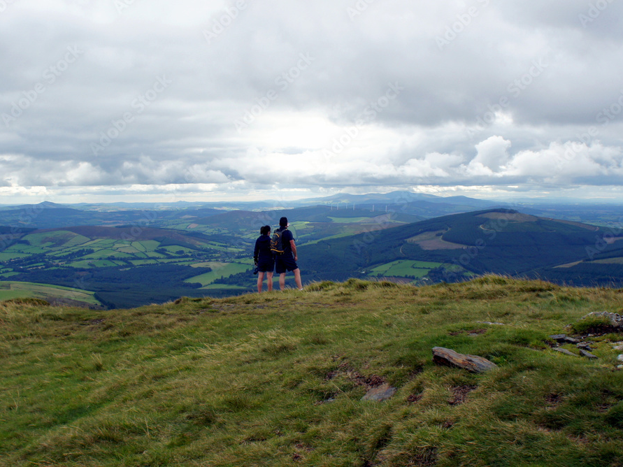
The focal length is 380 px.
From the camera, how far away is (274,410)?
736 cm

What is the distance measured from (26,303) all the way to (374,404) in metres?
20.4

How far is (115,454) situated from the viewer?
21.6 feet

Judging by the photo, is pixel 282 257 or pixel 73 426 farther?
pixel 282 257

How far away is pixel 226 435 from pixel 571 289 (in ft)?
47.6

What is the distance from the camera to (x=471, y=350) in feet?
26.1

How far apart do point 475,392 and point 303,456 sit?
2955 mm

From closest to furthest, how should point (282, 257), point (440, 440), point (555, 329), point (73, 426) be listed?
1. point (440, 440)
2. point (73, 426)
3. point (555, 329)
4. point (282, 257)

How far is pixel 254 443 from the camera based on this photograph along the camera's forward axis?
625 cm

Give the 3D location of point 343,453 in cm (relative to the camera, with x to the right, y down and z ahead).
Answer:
(47, 320, 557)

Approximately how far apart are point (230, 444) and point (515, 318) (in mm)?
9047

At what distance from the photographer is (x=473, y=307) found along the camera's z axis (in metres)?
13.3

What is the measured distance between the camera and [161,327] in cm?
1484

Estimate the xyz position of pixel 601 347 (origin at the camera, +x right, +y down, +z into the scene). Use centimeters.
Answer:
(614, 243, 806)

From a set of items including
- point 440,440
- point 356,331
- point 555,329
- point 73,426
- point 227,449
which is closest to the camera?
point 440,440

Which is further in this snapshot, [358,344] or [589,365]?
[358,344]

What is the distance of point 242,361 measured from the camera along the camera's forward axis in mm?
10400

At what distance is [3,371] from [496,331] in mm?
14202

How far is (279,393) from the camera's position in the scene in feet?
26.3

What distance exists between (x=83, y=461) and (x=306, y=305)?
10.6 m

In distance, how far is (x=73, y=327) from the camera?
16.2 metres

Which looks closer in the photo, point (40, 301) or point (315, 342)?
point (315, 342)

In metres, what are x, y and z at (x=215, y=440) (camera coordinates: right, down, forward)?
(-1.66, 3.56, 6.60)
